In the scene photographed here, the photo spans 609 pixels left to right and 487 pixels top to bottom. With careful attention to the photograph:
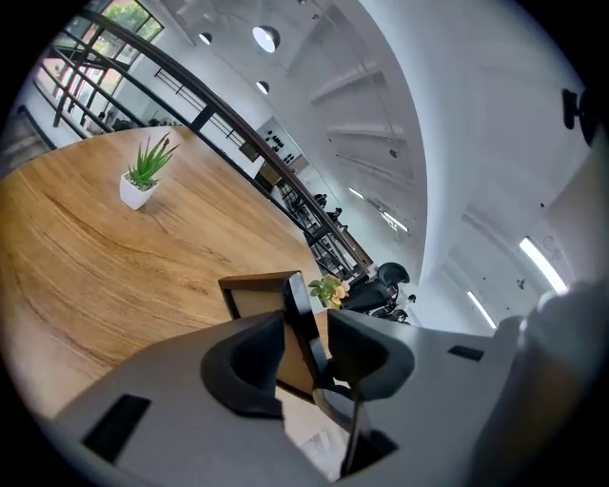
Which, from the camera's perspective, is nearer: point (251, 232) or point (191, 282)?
point (191, 282)

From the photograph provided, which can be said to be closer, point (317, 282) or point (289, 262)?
point (317, 282)

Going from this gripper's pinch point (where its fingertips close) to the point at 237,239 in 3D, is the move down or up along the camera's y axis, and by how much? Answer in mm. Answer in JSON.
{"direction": "up", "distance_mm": 62}

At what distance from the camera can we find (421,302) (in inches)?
145.03

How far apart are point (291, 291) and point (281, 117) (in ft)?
19.580

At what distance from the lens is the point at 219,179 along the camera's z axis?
0.479m

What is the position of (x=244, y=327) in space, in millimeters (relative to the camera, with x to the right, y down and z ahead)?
(-32, 45, 65)

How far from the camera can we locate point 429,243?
2.221 metres

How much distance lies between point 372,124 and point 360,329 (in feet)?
13.797

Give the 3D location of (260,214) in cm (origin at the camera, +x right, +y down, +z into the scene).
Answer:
(-19.7, -12.3, 61.4)

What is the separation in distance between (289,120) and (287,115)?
0.606ft

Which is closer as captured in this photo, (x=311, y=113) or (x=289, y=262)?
(x=289, y=262)

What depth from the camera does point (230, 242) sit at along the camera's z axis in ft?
1.102

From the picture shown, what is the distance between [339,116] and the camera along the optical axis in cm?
341.4

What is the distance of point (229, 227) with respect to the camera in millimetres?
368

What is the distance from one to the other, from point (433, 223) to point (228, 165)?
271.7 centimetres

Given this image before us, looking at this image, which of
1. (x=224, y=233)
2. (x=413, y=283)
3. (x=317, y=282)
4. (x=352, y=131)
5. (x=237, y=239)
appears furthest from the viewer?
(x=413, y=283)

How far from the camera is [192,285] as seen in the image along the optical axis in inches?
7.38

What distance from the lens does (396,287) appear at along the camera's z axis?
0.805 metres

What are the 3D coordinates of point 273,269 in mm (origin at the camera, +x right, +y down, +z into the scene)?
(-95, 83, 426)

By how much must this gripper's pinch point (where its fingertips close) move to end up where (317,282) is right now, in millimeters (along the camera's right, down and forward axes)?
(28, 65, 297)

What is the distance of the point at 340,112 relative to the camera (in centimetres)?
322.3

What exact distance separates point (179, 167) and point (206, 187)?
4.05 inches

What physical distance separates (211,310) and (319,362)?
186 mm

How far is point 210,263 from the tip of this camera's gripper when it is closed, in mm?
232

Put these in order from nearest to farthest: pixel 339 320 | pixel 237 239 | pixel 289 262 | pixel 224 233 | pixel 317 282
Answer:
pixel 339 320, pixel 224 233, pixel 237 239, pixel 317 282, pixel 289 262

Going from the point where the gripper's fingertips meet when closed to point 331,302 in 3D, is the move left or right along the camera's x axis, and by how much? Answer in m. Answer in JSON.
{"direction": "right", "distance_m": 0.066}
